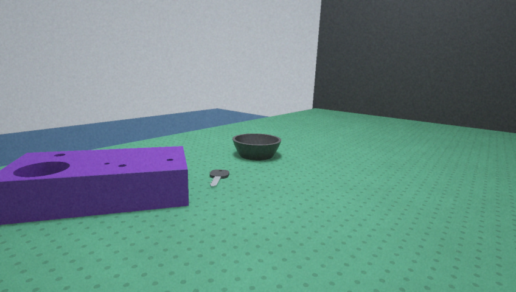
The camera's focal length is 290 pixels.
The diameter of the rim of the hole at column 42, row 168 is 4.3 cm.
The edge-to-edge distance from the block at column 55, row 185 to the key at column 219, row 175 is 2.7 cm.
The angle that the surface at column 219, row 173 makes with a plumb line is 89 degrees.
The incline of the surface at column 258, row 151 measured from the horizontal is 67 degrees.
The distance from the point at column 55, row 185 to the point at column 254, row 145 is 24.4 cm.
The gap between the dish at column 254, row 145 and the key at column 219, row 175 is 5.7 cm.
